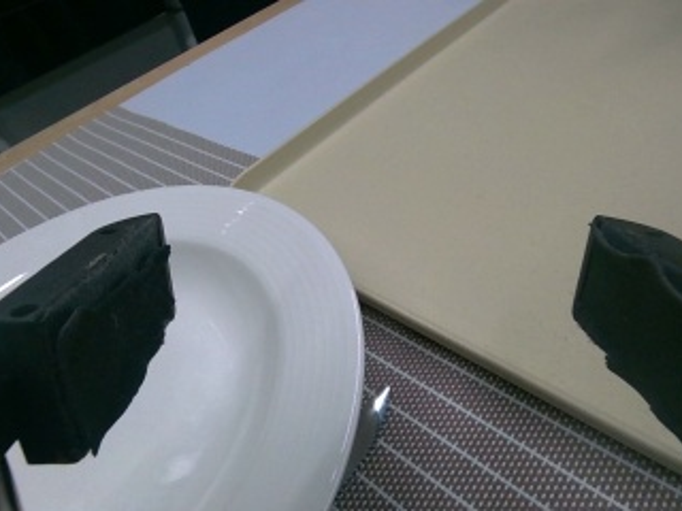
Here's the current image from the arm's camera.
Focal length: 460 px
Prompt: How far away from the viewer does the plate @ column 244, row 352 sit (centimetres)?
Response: 17.7

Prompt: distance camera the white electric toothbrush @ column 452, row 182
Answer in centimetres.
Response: not in this picture

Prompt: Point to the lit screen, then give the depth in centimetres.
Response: not visible

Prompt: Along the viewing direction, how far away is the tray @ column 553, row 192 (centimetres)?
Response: 21.8

